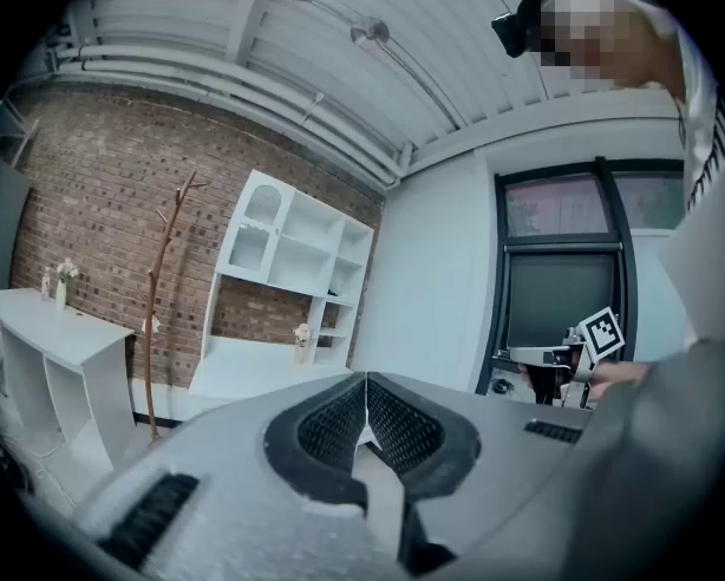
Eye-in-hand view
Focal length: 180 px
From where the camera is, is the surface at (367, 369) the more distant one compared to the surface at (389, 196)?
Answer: No.
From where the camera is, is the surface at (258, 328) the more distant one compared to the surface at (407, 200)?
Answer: No.
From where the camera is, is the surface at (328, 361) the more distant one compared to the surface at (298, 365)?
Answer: Yes.
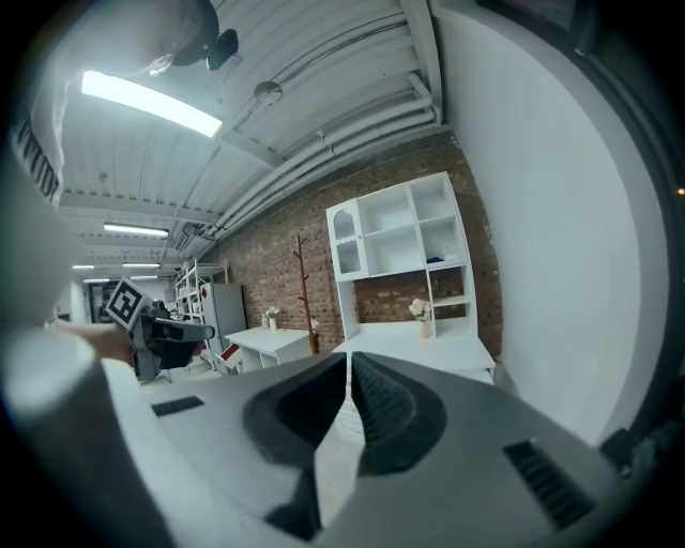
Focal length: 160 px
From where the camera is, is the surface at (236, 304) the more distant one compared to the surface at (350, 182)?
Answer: Yes.
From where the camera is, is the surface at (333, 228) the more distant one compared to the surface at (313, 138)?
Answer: No.
